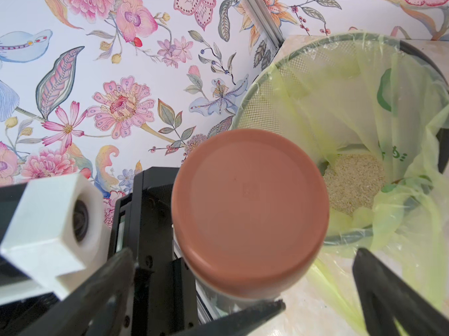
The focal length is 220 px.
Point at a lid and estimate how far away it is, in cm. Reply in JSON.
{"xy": [251, 202], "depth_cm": 10.6}
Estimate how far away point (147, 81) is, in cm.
58.4
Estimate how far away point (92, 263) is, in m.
0.114
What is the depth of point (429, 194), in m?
0.161
